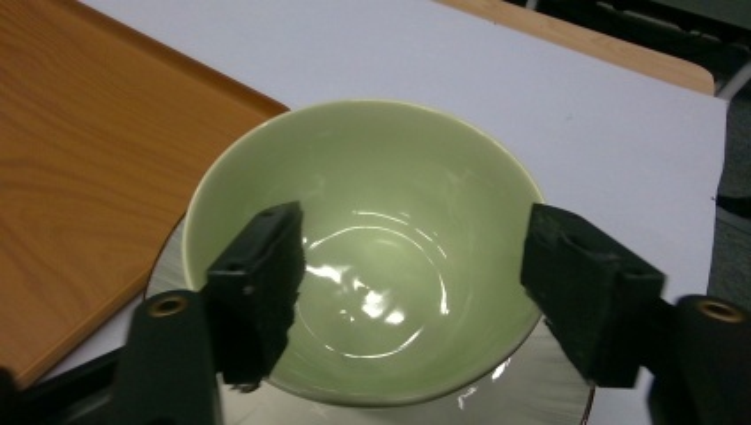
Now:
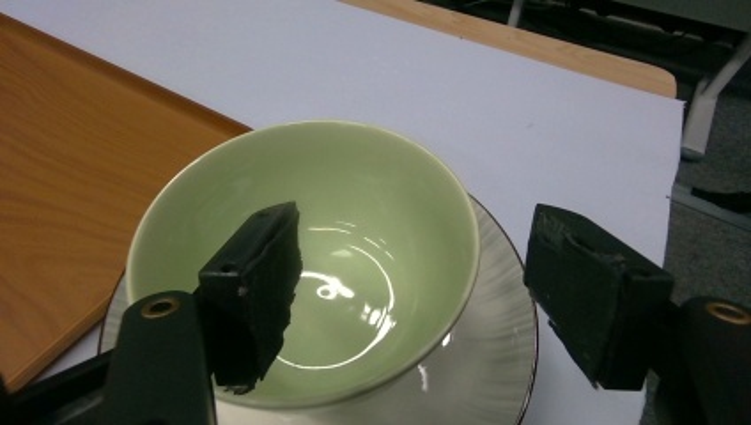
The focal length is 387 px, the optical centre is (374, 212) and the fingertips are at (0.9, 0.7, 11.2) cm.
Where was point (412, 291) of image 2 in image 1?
[465, 285]
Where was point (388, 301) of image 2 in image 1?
[439, 297]
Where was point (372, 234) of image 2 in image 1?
[425, 226]
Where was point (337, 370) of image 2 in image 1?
[376, 362]
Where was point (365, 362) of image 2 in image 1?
[408, 356]
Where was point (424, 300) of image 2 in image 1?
[479, 296]
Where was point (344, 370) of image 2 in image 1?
[386, 364]
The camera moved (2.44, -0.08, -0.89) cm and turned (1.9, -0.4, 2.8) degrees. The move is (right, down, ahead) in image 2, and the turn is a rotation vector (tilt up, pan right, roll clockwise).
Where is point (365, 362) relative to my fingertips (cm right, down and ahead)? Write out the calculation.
Same point in image 1: (408, 356)
Lens distortion: small
Without the rotation = (408, 356) rotated by (-1.9, 0.4, -2.8) degrees = (419, 369)
Parallax in x = 419 − 365 = 54 px
Pixels from centre = 419 − 374 = 45 px
Depth = (focal length × move right − pixels from centre × move ahead) ÷ parallax = (387 × 2.44 − 45 × (-0.89)) ÷ 54 = (944.28 − (-40.05)) ÷ 54 = 984.33 ÷ 54 = 18.2 cm
Right of the camera = (x − centre x) × depth ÷ focal length = (365 − 374) × 18.2 ÷ 387 = -0.4 cm
Down from the camera = (y − centre y) × depth ÷ focal length = (362 − 212) × 18.2 ÷ 387 = 7.1 cm
Offset = (right, down, depth) − fingertips = (-0.4, 7.1, 18.2) − (0.9, 0.7, 11.2) = (-1.3, 6.4, 7.0) cm
Between the fingers? no
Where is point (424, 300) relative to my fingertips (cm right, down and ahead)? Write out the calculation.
Same point in image 1: (479, 296)
Lens distortion: small
Without the rotation = (479, 296) rotated by (-1.9, 0.4, -2.8) degrees = (487, 304)
Parallax in x = 487 − 424 = 63 px
Pixels from centre = 487 − 374 = 113 px
Depth = (focal length × move right − pixels from centre × move ahead) ÷ parallax = (387 × 2.44 − 113 × (-0.89)) ÷ 63 = (944.28 − (-100.57)) ÷ 63 = 1044.85 ÷ 63 = 16.6 cm
Right of the camera = (x − centre x) × depth ÷ focal length = (424 − 374) × 16.6 ÷ 387 = 2.1 cm
Down from the camera = (y − centre y) × depth ÷ focal length = (300 − 212) × 16.6 ÷ 387 = 3.8 cm
Offset = (right, down, depth) − fingertips = (2.1, 3.8, 16.6) − (0.9, 0.7, 11.2) = (1.2, 3.1, 5.4) cm
Between the fingers? no
